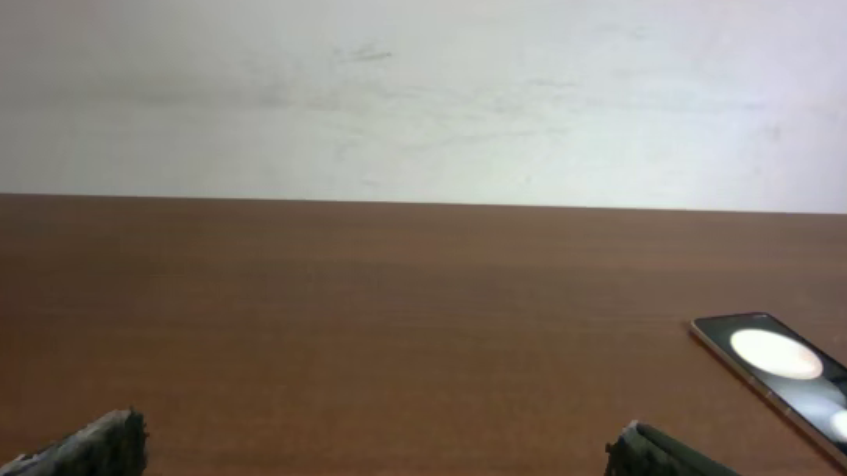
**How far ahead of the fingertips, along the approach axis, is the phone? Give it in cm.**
~18.7 cm.

